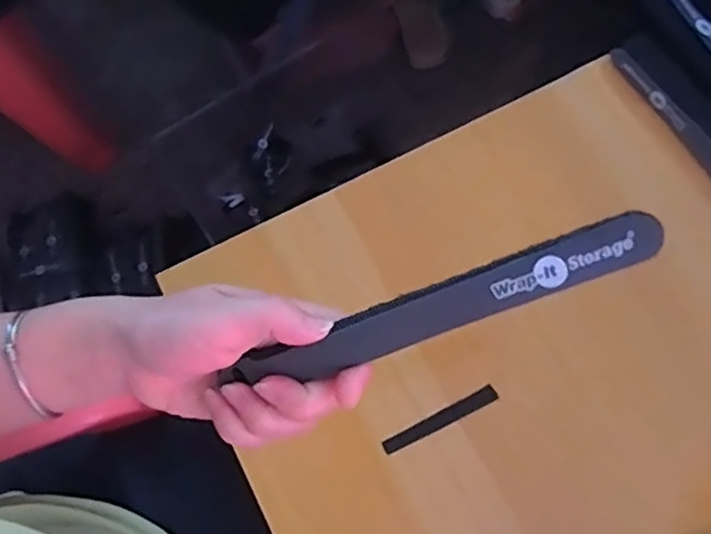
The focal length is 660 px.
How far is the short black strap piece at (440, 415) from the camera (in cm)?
38.5
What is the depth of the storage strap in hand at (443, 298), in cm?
28.0
